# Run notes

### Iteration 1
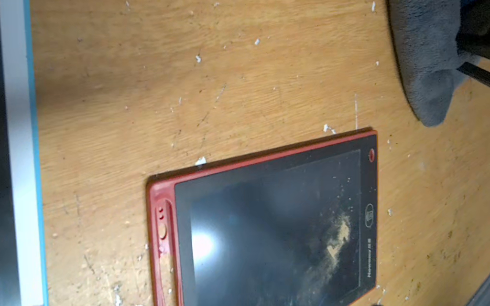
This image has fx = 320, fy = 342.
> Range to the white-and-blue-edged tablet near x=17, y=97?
approx. 4.8 inches
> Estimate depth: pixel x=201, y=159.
approx. 7.5 inches
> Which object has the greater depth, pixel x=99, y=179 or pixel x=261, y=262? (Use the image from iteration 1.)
pixel x=261, y=262

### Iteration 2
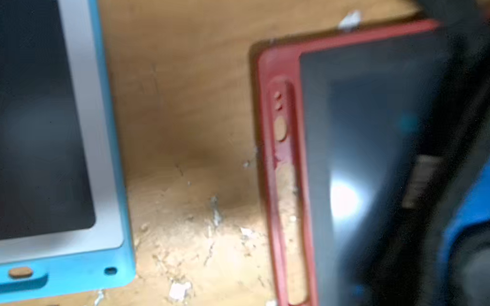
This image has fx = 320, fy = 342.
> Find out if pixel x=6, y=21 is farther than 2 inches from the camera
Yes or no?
yes
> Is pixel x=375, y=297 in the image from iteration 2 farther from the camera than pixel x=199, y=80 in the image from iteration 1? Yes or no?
no
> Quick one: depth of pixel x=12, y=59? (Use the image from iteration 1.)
approx. 4.7 inches

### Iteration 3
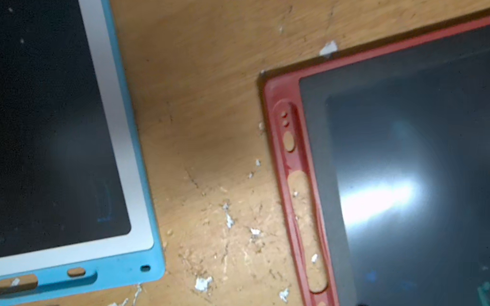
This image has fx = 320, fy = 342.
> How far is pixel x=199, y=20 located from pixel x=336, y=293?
approx. 5.3 inches

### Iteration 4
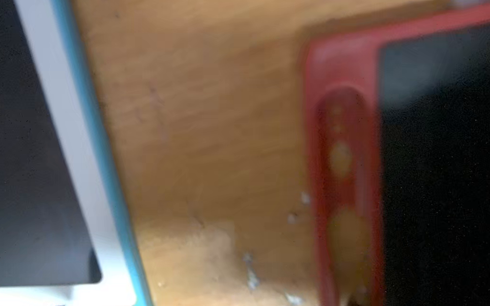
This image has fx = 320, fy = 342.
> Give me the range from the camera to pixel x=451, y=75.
approx. 2.8 inches
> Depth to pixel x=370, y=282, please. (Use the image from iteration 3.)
approx. 6.5 inches
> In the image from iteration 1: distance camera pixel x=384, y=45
approx. 12.2 inches
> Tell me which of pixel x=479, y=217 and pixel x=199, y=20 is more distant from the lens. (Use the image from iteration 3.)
pixel x=479, y=217
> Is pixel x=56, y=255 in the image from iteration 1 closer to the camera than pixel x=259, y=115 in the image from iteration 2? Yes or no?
no
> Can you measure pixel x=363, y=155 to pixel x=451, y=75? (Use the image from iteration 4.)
approx. 0.9 inches
